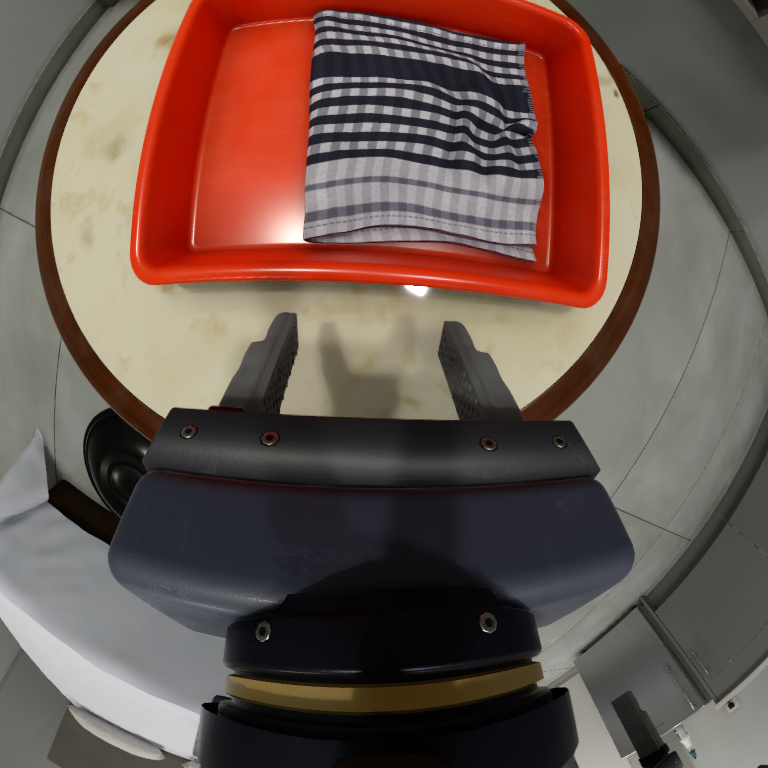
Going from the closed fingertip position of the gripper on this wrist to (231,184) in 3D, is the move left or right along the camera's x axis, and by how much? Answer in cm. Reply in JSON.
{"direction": "left", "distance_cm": 10.0}

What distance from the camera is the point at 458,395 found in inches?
5.23

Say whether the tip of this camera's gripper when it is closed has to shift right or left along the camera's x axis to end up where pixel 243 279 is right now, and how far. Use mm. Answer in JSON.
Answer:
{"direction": "left", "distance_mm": 71}

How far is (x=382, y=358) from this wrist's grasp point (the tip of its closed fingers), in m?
0.072

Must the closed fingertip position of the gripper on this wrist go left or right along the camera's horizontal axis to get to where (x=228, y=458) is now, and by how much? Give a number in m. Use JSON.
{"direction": "left", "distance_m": 0.026}

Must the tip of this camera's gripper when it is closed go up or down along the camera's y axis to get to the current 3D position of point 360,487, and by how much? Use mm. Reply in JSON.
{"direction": "down", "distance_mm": 46}

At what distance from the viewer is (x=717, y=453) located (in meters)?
0.964

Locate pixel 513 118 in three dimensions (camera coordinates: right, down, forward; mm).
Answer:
(96, -197, 177)

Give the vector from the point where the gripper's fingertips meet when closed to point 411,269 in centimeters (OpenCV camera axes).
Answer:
(2.2, -3.7, 1.0)

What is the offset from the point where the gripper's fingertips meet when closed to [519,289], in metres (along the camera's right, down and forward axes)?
(0.087, -0.031, 0.017)

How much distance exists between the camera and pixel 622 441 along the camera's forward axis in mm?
854

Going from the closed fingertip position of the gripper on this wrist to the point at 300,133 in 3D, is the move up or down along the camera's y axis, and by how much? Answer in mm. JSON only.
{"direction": "up", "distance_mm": 149}

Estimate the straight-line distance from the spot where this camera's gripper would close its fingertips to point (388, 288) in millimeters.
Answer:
71

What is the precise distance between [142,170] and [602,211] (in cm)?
29.8

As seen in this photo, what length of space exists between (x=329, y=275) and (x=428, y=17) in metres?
0.242

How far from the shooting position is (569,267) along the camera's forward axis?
0.202 meters

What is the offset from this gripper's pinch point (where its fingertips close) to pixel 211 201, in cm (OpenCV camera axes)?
(-11.5, -10.4, 2.6)

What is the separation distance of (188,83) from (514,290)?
0.879ft

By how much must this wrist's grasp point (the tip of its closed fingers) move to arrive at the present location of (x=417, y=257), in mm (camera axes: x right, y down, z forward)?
(29, -56, 40)

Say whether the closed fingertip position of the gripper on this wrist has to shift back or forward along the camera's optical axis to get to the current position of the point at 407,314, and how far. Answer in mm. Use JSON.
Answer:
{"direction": "forward", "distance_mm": 64}
